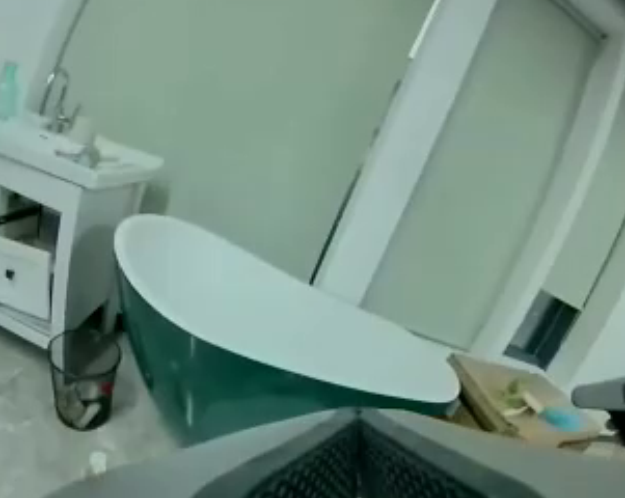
What is the distance between the bathtub at x=283, y=322 and pixel x=596, y=133, measured point to point? Round it.
Roughly 2.0 m.
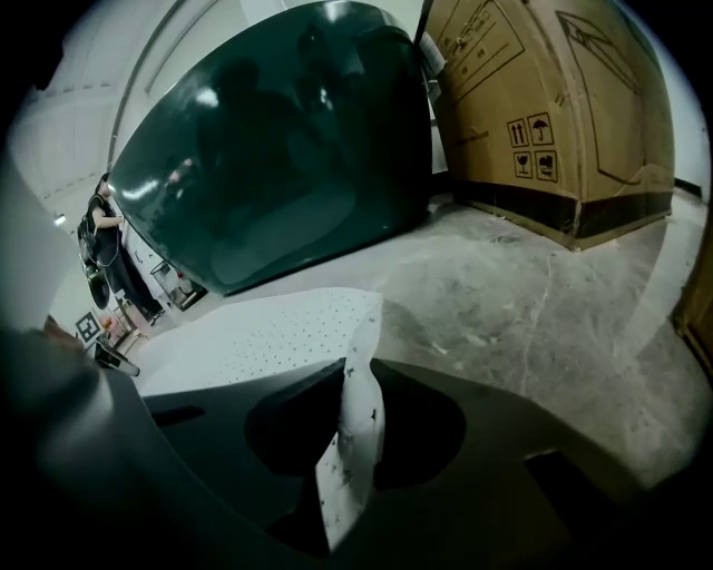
What is the distance between pixel x=421, y=249 and pixel x=298, y=238, measured point to point? Round it.
Roughly 0.3 m.
